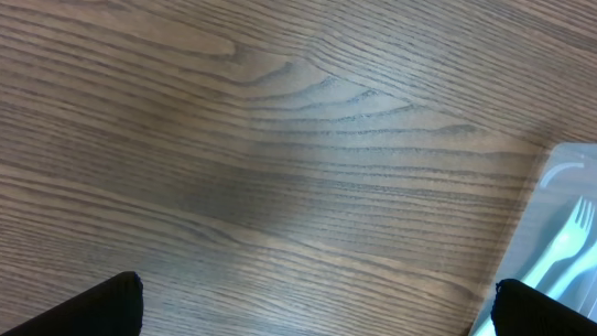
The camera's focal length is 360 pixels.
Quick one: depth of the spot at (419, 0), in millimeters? 245 millimeters
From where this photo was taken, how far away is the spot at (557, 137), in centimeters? 27.1 centimeters
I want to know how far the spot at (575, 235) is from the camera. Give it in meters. 0.286 meters
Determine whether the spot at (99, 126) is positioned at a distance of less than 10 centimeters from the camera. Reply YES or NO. NO
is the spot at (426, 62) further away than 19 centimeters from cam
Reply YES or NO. YES
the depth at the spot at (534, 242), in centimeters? 28.5 centimeters
